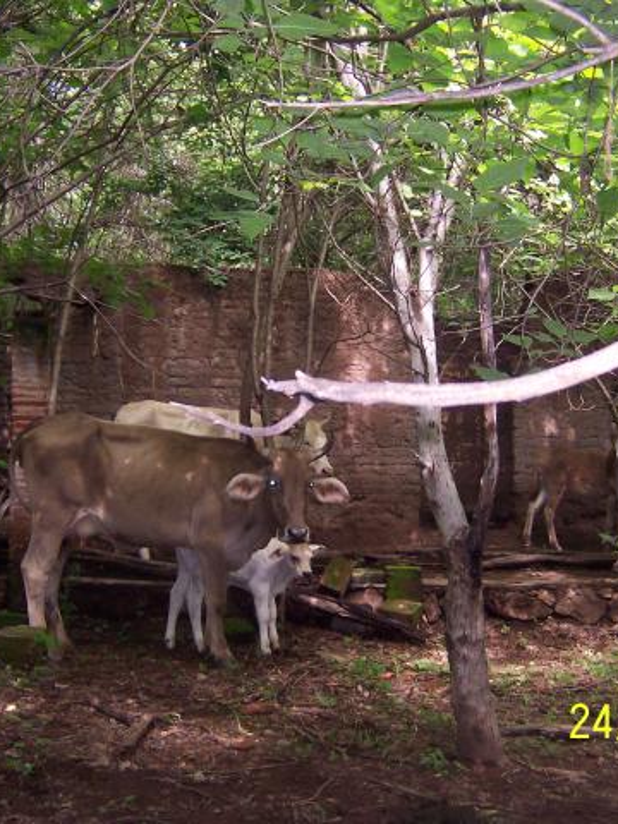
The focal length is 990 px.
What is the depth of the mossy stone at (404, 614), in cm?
791.8
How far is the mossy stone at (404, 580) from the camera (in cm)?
816.4
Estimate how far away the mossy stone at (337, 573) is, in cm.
809.4
